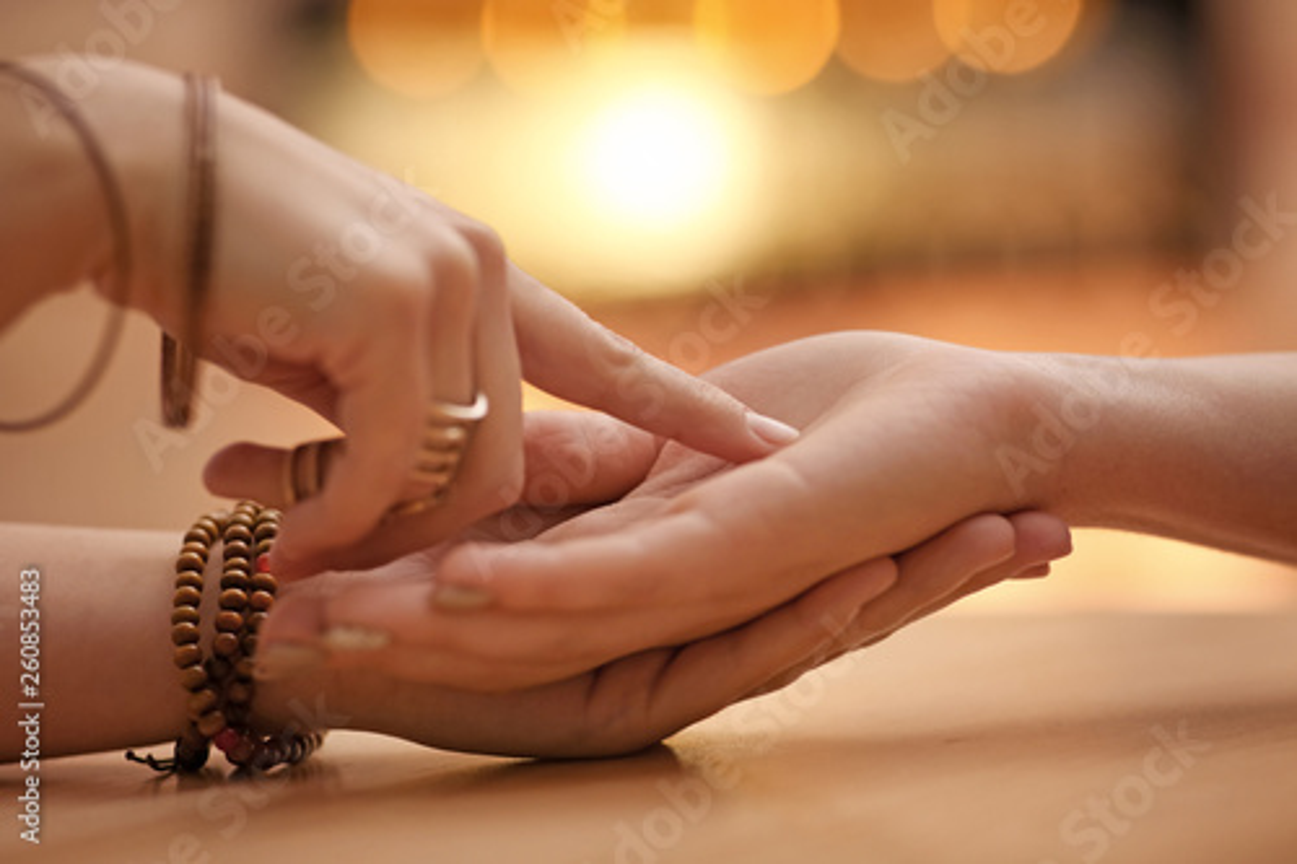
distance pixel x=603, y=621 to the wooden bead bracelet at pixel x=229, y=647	4 inches
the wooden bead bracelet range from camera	19 inches
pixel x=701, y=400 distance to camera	19 inches
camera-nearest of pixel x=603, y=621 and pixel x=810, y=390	pixel x=603, y=621
